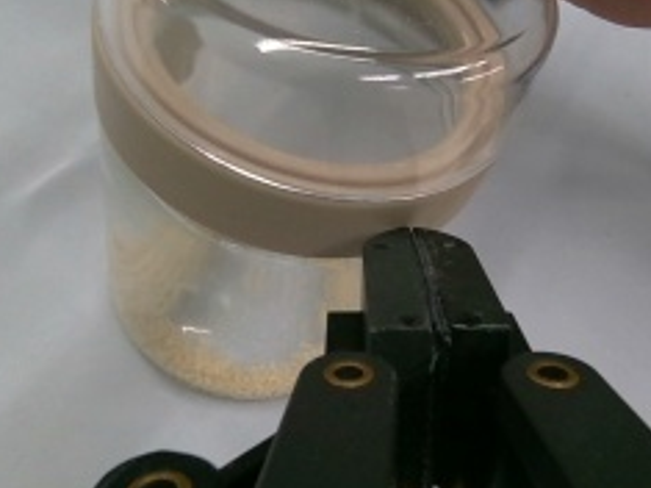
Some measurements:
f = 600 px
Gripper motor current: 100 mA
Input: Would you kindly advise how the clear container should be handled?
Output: Please grip it gently but securely around its sides and keep it upright, as it may be breakable.
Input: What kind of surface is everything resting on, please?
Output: A plain white surface
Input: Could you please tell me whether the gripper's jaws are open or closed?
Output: The gripper's jaws appear to be closed together.
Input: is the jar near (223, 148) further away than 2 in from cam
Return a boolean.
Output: True
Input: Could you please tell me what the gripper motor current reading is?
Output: 100 mA
